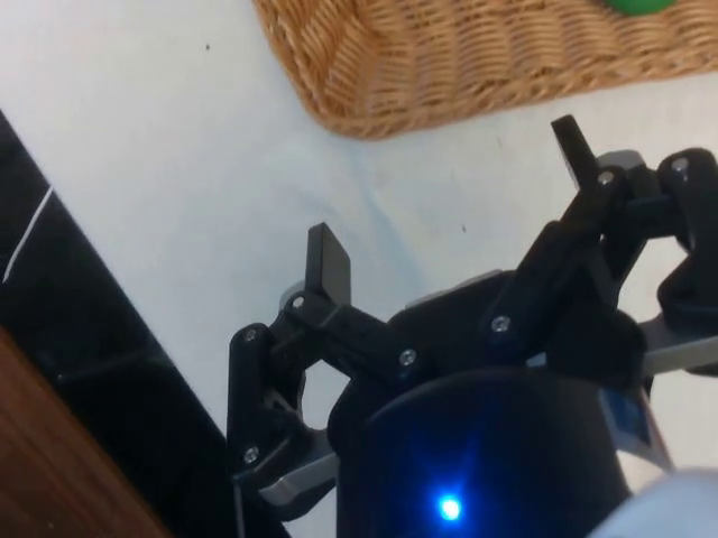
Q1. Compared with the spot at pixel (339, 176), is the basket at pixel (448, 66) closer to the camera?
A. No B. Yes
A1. B

